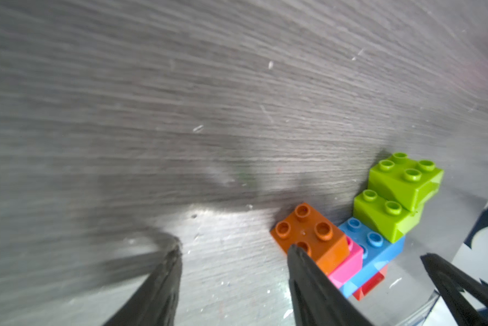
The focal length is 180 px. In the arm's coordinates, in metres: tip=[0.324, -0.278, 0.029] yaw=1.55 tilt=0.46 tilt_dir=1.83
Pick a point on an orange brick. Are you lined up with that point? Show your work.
Orange brick: pixel (307, 229)
Where the gripper would land: (223, 244)
Offset right in the image ≈ 0.047 m
Offset up in the image ≈ 0.005 m
Image right, in the arm's axes = (cos(yaw), sin(yaw)) = (cos(1.55), sin(1.55)) = (0.021, 1.000)
Image up, in the arm's axes = (-sin(yaw), cos(yaw)) = (-1.000, 0.021)
Move = offset right × image right + offset up × image up = 0.047 × (0.021, 1.000) + 0.005 × (-1.000, 0.021) = (-0.004, 0.047) m
Target = tip + move = (0.324, -0.278) + (-0.004, 0.047) = (0.320, -0.231) m
Length of the move = √((-0.004)² + 0.047²) = 0.047 m
Lined up (within 0.02 m)? 0.047 ≥ 0.02, so no
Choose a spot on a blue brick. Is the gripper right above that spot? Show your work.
Blue brick: pixel (381, 251)
Where the gripper would land: (223, 244)
Offset right in the image ≈ 0.102 m
Offset up in the image ≈ -0.020 m
Image right, in the arm's axes = (cos(yaw), sin(yaw)) = (cos(1.55), sin(1.55)) = (0.021, 1.000)
Image up, in the arm's axes = (-sin(yaw), cos(yaw)) = (-1.000, 0.021)
Move = offset right × image right + offset up × image up = 0.102 × (0.021, 1.000) + (-0.020) × (-1.000, 0.021) = (0.022, 0.102) m
Target = tip + move = (0.324, -0.278) + (0.022, 0.102) = (0.346, -0.176) m
Length of the move = √(0.022² + 0.102²) = 0.104 m
Lined up (within 0.02 m)? 0.104 ≥ 0.02, so no
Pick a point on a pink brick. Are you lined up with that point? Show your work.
Pink brick: pixel (348, 268)
Where the gripper would land: (223, 244)
Offset right in the image ≈ 0.064 m
Offset up in the image ≈ -0.014 m
Image right, in the arm's axes = (cos(yaw), sin(yaw)) = (cos(1.55), sin(1.55)) = (0.021, 1.000)
Image up, in the arm's axes = (-sin(yaw), cos(yaw)) = (-1.000, 0.021)
Move = offset right × image right + offset up × image up = 0.064 × (0.021, 1.000) + (-0.014) × (-1.000, 0.021) = (0.015, 0.064) m
Target = tip + move = (0.324, -0.278) + (0.015, 0.064) = (0.339, -0.214) m
Length of the move = √(0.015² + 0.064²) = 0.066 m
Lined up (within 0.02 m)? 0.066 ≥ 0.02, so no
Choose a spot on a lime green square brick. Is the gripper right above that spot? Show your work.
Lime green square brick: pixel (405, 180)
Where the gripper would land: (223, 244)
Offset right in the image ≈ 0.125 m
Offset up in the image ≈ 0.023 m
Image right, in the arm's axes = (cos(yaw), sin(yaw)) = (cos(1.55), sin(1.55)) = (0.021, 1.000)
Image up, in the arm's axes = (-sin(yaw), cos(yaw)) = (-1.000, 0.021)
Move = offset right × image right + offset up × image up = 0.125 × (0.021, 1.000) + 0.023 × (-1.000, 0.021) = (-0.020, 0.125) m
Target = tip + move = (0.324, -0.278) + (-0.020, 0.125) = (0.304, -0.153) m
Length of the move = √((-0.020)² + 0.125²) = 0.127 m
Lined up (within 0.02 m)? 0.127 ≥ 0.02, so no
